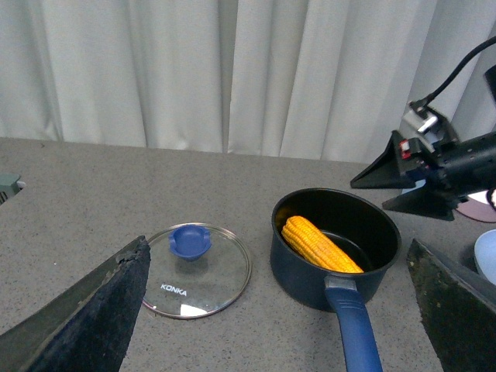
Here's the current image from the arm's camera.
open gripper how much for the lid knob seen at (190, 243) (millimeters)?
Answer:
53 millimeters
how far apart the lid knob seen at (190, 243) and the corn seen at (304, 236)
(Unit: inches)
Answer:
6.2 inches
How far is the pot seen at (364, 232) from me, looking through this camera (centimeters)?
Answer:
46.5 centimeters
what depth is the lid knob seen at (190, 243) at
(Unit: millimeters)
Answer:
417 millimeters
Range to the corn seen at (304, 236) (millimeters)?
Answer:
432 millimeters
